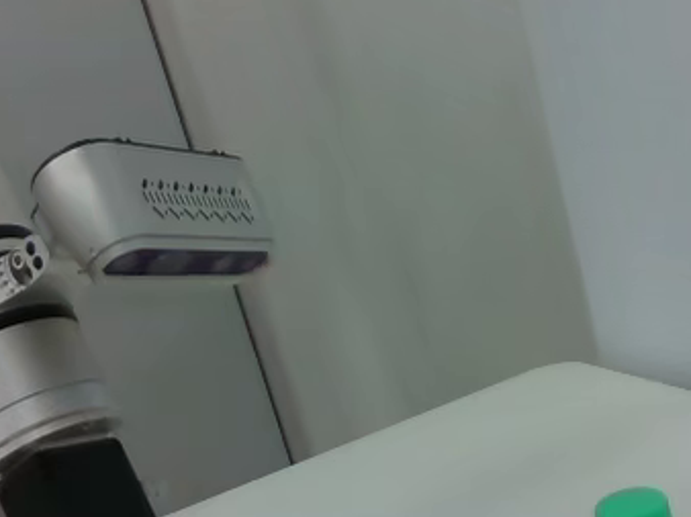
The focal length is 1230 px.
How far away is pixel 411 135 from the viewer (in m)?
1.328

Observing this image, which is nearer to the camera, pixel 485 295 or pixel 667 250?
pixel 667 250

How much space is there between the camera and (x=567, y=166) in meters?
0.842

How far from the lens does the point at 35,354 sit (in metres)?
0.438

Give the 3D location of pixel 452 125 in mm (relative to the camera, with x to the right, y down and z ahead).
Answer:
(107, -132, 1242)

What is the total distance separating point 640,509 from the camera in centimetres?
30.6

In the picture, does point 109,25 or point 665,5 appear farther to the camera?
point 109,25

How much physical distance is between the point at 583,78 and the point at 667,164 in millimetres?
88

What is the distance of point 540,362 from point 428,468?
18.90 inches

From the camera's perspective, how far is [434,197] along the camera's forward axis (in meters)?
1.327

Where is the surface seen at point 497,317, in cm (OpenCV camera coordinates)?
(15.8, 6.1, 127.7)

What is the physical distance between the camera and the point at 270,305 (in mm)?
1963

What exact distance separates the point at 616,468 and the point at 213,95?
1266 millimetres

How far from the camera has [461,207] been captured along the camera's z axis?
1280 millimetres

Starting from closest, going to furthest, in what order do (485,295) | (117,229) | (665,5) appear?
(117,229) < (665,5) < (485,295)

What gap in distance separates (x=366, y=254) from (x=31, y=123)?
706 mm

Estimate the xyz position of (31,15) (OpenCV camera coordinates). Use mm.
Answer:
(-476, -367, 1953)

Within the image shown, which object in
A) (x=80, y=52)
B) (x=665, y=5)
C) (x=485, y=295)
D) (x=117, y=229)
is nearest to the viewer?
(x=117, y=229)

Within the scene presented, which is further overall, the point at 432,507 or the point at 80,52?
the point at 80,52

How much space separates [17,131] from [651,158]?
1.416m

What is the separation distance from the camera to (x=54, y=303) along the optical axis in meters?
0.452

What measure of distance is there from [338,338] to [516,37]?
0.731 meters

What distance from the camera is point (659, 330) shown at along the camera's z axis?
2.632ft
